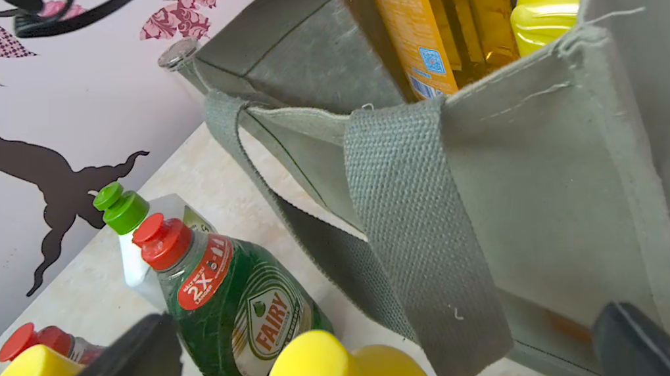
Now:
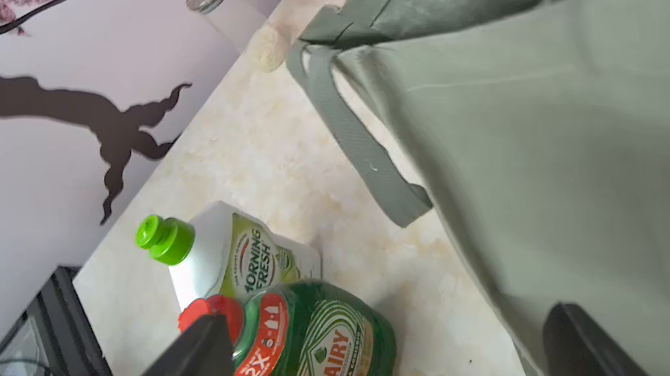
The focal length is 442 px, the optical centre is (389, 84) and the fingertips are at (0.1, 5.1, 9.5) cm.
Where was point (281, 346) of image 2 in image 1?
[224, 274]
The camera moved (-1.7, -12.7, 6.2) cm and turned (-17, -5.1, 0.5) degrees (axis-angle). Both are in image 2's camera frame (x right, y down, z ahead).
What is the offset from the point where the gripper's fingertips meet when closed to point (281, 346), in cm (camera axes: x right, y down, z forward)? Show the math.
Same point in image 1: (224, 274)
Lens distortion: small
Corrected for the turn = (224, 274) rotated by (17, 5.1, -0.5) degrees = (279, 131)
Disparity in y = 131 - 346 = -215 px
Pixels from centre = 131 - 84 = 47 px
Depth = (focal length * move down - pixels from centre * move ahead) / disparity = (442 * (-12.7) - 47 * 6.2) / (-215) = (-5613.4 - 291.4) / (-215) = -5904.8 / (-215) = 27.5 cm
Right of the camera: about -6.7 cm
Down from the camera: about 15.3 cm
Offset = (right, down, depth) - fingertips = (-6.7, 15.3, 27.5) - (0.1, 5.1, 9.5) = (-6.8, 10.2, 18.0) cm
Between the fingers? no
